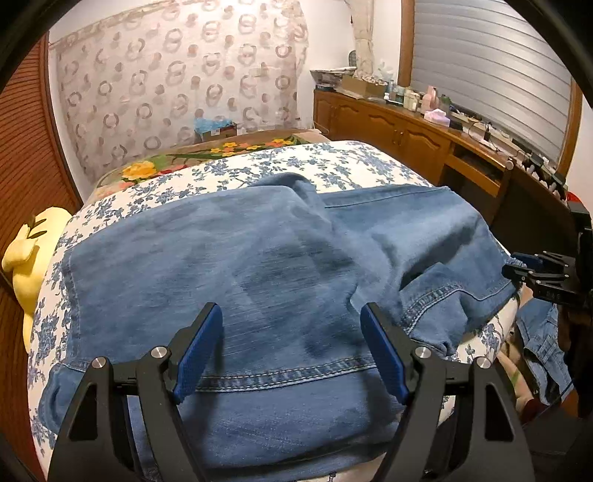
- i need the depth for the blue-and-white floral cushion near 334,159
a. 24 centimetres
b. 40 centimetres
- b
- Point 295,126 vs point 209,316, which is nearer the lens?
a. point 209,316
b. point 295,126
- a
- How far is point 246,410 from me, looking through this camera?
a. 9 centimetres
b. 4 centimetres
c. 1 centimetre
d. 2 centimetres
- a
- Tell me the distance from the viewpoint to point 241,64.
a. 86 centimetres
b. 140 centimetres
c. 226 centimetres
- b
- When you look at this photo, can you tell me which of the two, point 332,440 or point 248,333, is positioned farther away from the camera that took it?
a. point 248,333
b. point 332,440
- a
